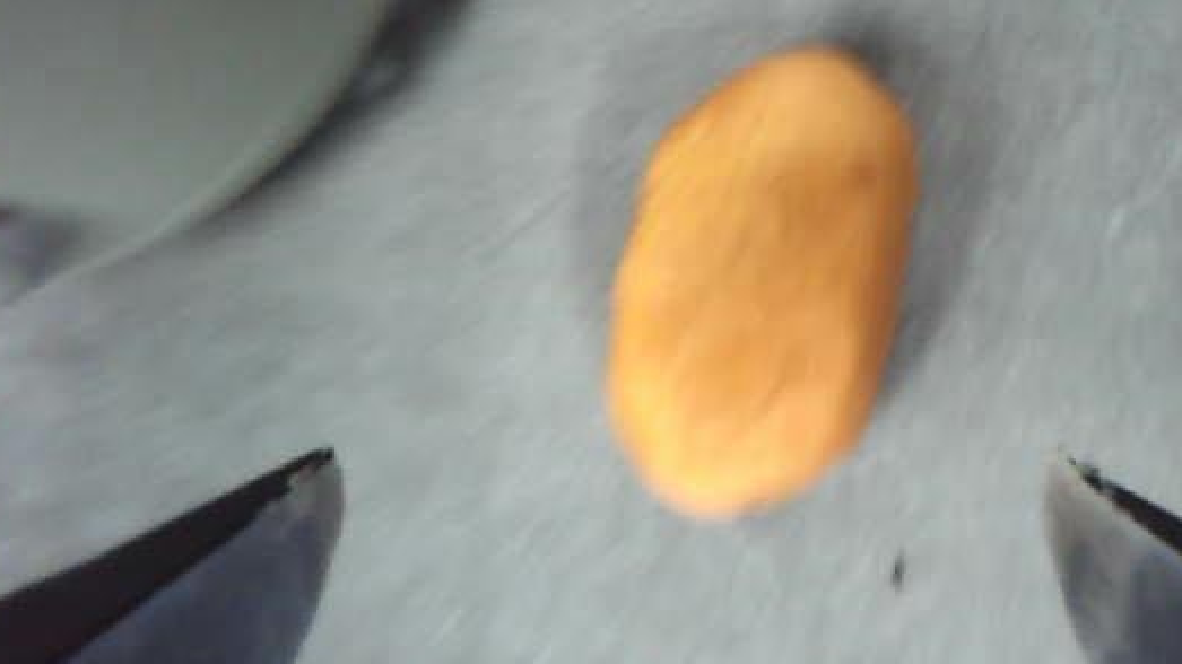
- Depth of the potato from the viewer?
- Roughly 0.191 meters
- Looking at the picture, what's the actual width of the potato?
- Roughly 0.057 meters
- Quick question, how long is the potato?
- Roughly 0.093 meters
